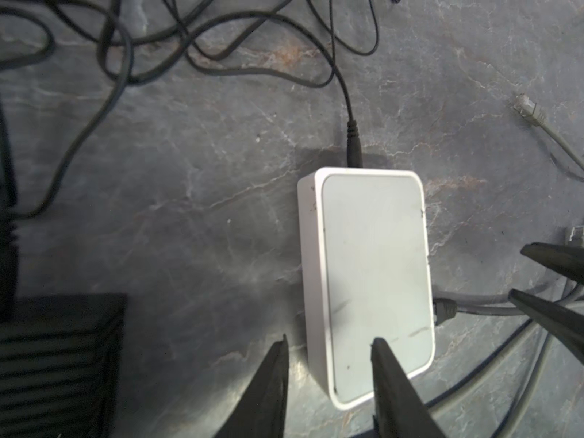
<question>please estimate depth for the switch
(Unit: m)</question>
<answer>0.121</answer>
<question>Looking down from my wrist, is the black power plug at (354, 148) off to my left? Answer yes or no.</question>
<answer>no</answer>
<question>You're looking through the wrist camera. How would you move to aim straight at the switch? (Unit: m)</question>
<answer>0.024 right / 0.010 up</answer>
<question>Distance, please: fingertips to the grey plug at (446, 308). (Unit: m)</question>
<answer>0.105</answer>
